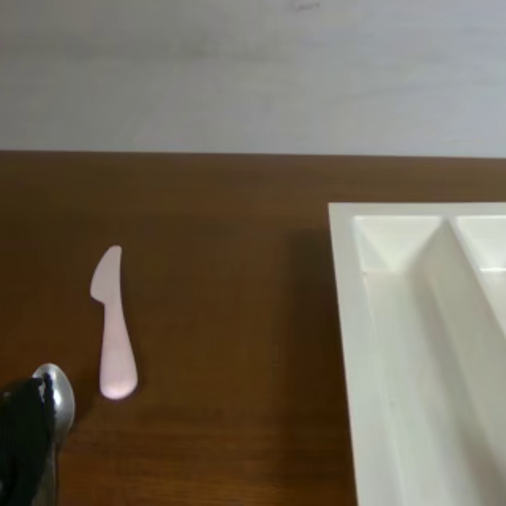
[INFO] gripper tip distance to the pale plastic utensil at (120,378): 9.6 inches
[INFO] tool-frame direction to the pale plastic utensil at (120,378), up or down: down
